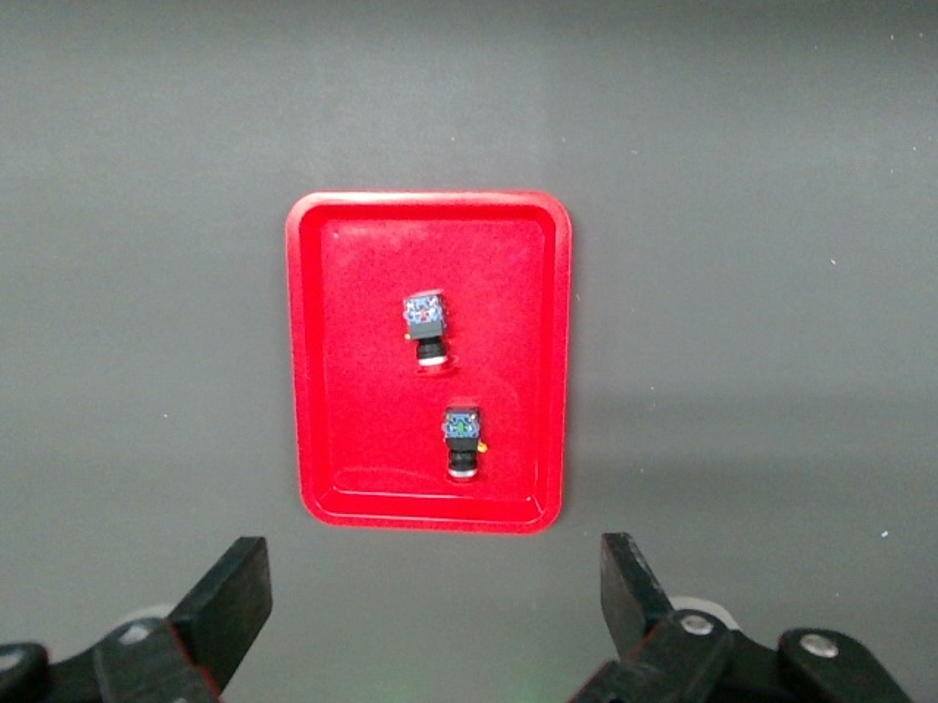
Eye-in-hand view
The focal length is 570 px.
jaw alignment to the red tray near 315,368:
6 inches to the left, then 1 inch up
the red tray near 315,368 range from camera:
22 inches
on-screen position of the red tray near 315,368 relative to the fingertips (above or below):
above
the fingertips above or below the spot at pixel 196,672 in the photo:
above
